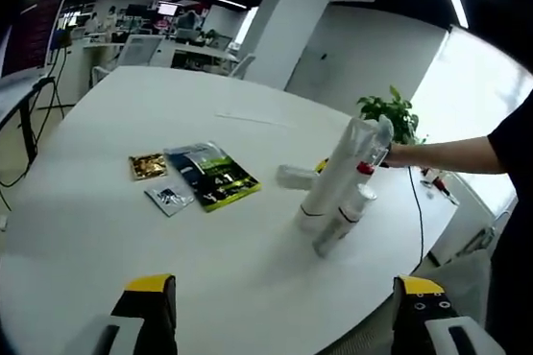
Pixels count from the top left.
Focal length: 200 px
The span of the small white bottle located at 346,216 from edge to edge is 3 cm.
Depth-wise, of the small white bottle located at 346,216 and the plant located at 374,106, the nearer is the small white bottle.
